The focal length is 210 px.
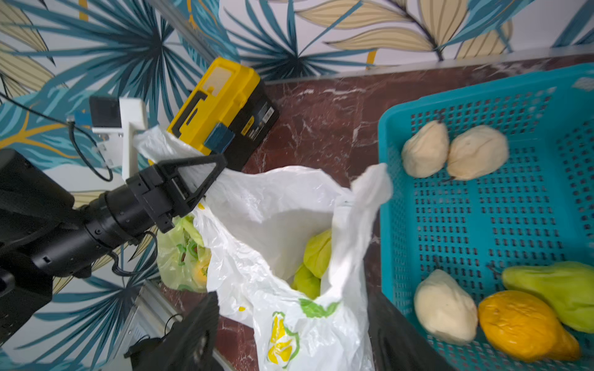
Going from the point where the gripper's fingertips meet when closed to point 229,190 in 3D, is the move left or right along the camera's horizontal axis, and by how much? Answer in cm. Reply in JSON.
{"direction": "left", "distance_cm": 9.0}

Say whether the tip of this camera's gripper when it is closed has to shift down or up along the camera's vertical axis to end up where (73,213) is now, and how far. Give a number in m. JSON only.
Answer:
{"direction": "up", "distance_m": 0.022}

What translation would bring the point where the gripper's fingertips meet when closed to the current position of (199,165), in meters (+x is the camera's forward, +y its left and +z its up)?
(0.175, 0.120, 0.072)

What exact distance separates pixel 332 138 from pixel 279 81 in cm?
30.8

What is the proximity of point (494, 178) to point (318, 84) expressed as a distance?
0.451 metres

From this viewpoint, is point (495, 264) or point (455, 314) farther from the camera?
point (495, 264)

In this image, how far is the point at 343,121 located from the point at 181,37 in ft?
1.869

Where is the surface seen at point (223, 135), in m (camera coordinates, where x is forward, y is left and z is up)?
(0.528, 0.173, 0.110)

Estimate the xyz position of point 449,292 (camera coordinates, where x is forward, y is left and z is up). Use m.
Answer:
(0.272, -0.206, -0.133)

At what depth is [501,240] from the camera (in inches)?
12.19

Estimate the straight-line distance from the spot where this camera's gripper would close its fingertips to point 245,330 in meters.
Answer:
0.459

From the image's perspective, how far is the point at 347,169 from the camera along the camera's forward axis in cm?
47.6

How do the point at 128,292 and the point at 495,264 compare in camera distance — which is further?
the point at 128,292

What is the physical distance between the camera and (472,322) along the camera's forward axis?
25.8cm

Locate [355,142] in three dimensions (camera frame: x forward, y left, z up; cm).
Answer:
(48.7, -15.0, 8.8)

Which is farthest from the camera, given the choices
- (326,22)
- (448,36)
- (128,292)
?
(128,292)

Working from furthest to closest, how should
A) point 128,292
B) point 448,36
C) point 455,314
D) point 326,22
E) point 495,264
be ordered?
point 128,292 → point 326,22 → point 448,36 → point 495,264 → point 455,314

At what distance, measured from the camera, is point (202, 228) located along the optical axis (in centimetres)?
30.2

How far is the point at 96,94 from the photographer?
519 mm

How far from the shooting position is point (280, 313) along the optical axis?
21.8cm

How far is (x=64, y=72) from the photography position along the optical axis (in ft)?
1.539

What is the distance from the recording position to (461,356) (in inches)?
10.45

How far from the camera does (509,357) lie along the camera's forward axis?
0.251m

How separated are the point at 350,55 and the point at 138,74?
0.585 m

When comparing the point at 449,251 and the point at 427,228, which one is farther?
the point at 427,228

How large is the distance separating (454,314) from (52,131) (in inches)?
32.00

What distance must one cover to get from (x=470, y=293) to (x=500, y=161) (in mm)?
186
